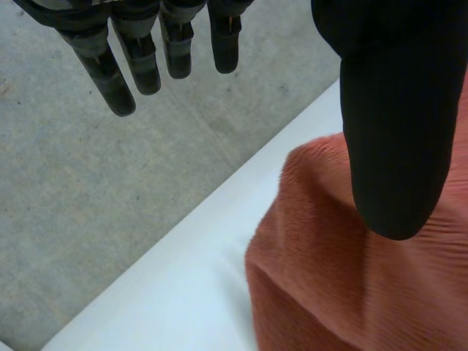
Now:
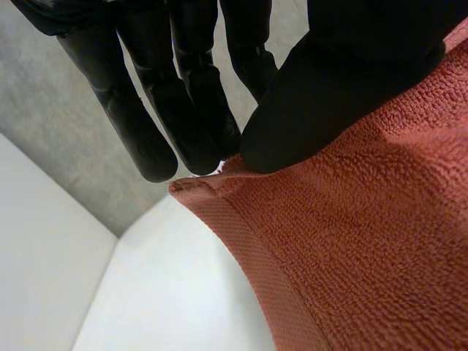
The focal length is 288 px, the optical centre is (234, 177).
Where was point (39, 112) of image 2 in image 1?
out of view
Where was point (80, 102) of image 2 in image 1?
out of view
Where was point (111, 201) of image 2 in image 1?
[24, 321]
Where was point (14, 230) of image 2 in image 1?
out of view
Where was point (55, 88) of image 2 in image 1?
out of view
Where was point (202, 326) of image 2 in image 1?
out of view
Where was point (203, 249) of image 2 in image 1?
out of view
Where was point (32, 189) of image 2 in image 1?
out of view
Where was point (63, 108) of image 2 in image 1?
out of view
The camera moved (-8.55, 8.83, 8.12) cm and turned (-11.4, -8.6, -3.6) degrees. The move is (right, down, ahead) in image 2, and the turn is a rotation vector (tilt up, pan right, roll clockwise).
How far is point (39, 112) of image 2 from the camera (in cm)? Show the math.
Match in image 1: out of view, so can't triangulate
Depth by eye ≈ 50.6 cm
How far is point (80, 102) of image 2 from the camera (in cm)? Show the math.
Match in image 1: out of view, so can't triangulate
Depth by eye ≈ 51.1 cm
